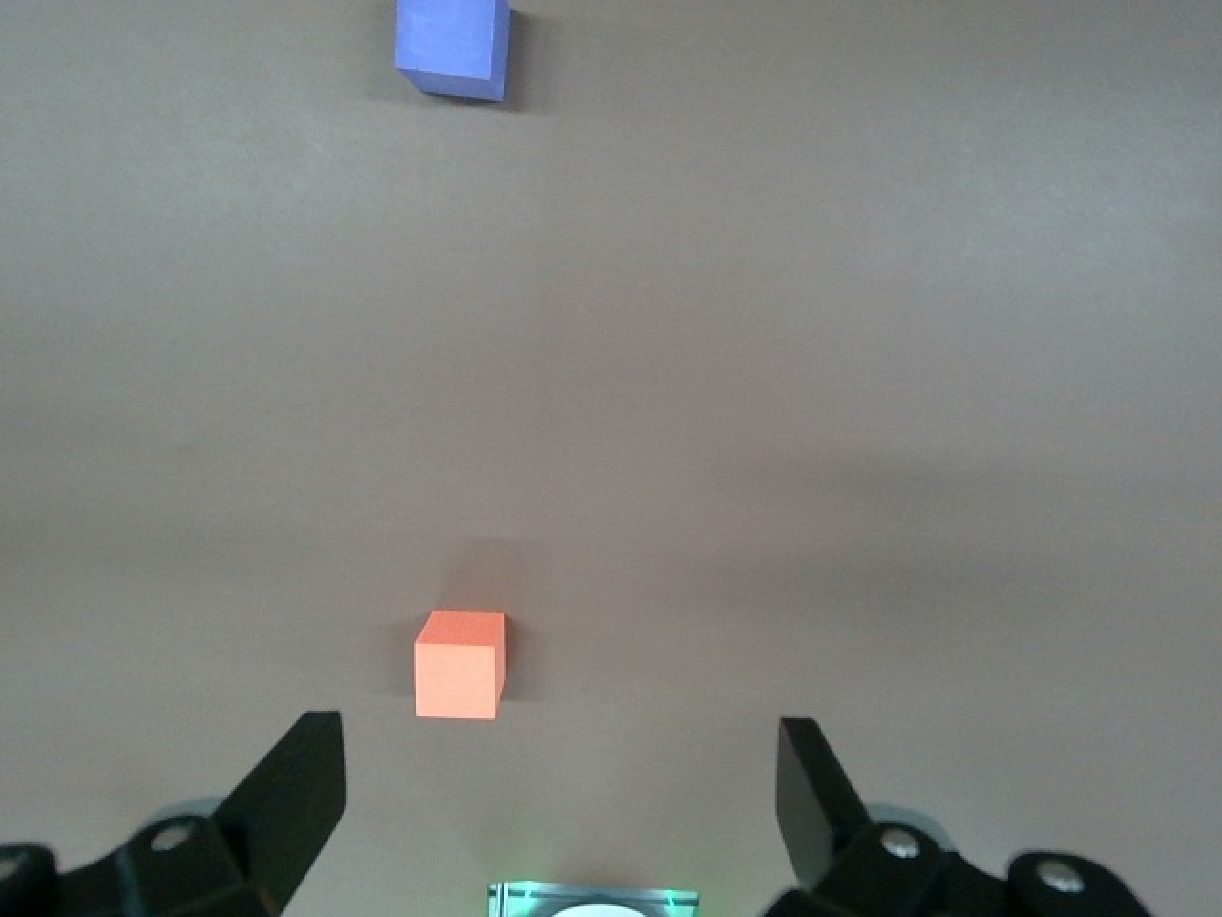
What's the orange block near <461, 663>'s width?
Answer:
6.8 cm
Can you tell how far the purple block near <451, 41> is from the camera?
Answer:
45.8 cm
What's the as-the-crow-flies distance from the orange block near <461, 663> to the purple block near <451, 41>?
Answer:
43.1 cm
